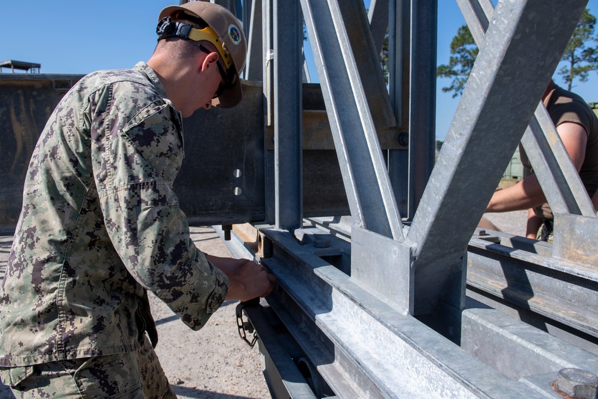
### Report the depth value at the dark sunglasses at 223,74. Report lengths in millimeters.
That's 1617 mm.

